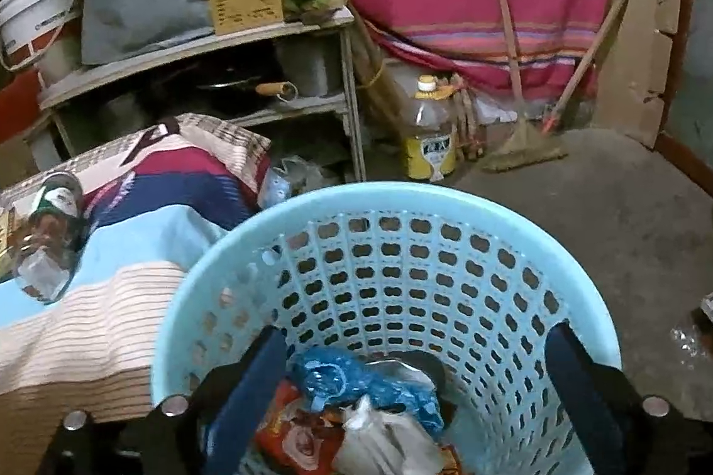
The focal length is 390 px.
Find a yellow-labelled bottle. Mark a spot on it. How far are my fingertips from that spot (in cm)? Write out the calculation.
Where the fingertips would meet: at (416, 327), depth ~ 12.9 cm
Yellow-labelled bottle: at (431, 155), depth ~ 106.9 cm
Ahead = object depth - fingertip depth = 106.9 - 12.9 = 94.0 cm
Right of the fingertips ~ 4.8 cm
Down from the fingertips ~ -21.9 cm
Distance = sqrt(ahead**2 + right**2 + down**2) = sqrt(94.0**2 + 4.8**2 + (-21.9)**2) = 96.6 cm
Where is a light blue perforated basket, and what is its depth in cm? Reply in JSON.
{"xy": [364, 266], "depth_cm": 31.2}
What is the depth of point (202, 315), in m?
0.207
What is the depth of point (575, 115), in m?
1.423
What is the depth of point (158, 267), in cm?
22.3
